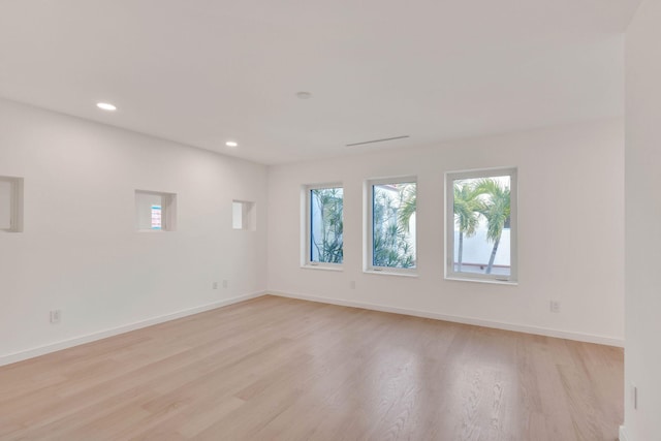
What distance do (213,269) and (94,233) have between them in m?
1.69

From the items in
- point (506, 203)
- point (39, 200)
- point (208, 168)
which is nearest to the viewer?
point (39, 200)

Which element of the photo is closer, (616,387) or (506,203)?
(616,387)

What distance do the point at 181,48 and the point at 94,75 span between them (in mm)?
931

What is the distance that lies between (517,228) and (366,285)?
2.23m

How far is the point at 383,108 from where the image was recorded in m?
3.12

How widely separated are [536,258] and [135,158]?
195 inches

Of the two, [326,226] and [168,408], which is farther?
[326,226]

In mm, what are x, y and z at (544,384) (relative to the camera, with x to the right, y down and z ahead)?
(1706, 1307, 2539)

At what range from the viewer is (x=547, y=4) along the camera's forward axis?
5.41 ft

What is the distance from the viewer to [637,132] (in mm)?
1651

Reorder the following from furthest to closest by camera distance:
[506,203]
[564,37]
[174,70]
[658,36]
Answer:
[506,203] → [174,70] → [564,37] → [658,36]

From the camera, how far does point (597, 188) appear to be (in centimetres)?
346

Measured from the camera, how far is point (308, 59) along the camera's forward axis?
2.21 m

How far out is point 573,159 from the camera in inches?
140

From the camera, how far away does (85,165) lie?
3461 millimetres

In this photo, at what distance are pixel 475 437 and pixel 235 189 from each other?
14.9 ft

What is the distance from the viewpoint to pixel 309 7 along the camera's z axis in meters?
1.68

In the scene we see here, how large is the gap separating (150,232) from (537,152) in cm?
484

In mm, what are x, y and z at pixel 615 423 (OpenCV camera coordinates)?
(1812, 1296, 2031)

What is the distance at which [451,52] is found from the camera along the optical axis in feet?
6.90

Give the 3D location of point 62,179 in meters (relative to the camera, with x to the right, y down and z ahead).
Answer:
(-2.76, -0.42, 3.28)

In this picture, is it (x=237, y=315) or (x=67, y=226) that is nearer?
(x=67, y=226)
